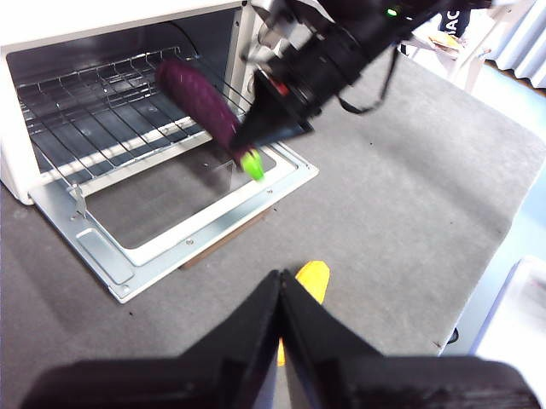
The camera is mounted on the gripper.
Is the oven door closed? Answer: No, it's open.
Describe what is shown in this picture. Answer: A black robot gripper is at an eggplant over the open door of a white toaster oven, while a yellow object lies on the grey surface nearby.
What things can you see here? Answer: An open white toaster oven with a wire rack, a purple eggplant with a green end, a yellow object, black grippers and a white container.
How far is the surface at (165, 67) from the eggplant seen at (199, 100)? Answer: My estimate is 5.7 cm.
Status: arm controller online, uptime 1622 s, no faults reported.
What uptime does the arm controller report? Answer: The arm controller reports an uptime of 1622 s.
